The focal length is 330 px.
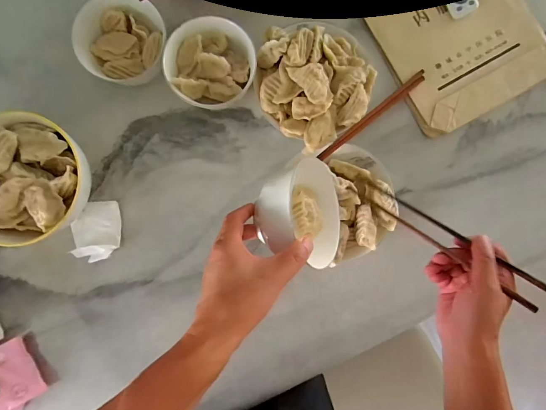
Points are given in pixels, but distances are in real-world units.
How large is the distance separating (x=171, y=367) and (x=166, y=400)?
22mm

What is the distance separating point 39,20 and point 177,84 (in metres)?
0.287

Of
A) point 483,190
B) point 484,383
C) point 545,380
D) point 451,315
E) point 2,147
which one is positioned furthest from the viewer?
point 545,380

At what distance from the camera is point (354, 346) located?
511 millimetres

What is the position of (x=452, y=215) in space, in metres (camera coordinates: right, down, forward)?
(0.293, 0.017, 0.525)

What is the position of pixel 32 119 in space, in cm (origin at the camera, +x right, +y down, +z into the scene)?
(-32.3, -11.5, 46.1)

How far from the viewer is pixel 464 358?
0.348 metres

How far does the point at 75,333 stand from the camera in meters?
0.531

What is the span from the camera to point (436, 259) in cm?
38.9

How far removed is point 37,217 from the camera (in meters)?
0.446

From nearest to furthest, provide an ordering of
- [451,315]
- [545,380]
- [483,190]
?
[451,315]
[483,190]
[545,380]

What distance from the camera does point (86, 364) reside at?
1.707 ft

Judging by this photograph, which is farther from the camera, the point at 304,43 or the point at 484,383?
the point at 304,43

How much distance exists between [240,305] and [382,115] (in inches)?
15.02

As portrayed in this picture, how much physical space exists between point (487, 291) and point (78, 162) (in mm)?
513

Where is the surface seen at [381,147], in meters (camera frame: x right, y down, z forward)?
(0.172, -0.090, 0.516)

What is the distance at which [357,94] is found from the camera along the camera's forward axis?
0.470 meters

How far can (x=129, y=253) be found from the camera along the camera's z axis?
0.530 m

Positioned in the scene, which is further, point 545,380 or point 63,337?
point 545,380

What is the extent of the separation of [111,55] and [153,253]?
0.995 ft

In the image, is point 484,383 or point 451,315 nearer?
point 484,383

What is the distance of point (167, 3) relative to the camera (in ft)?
1.830

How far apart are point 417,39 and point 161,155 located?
17.60 inches
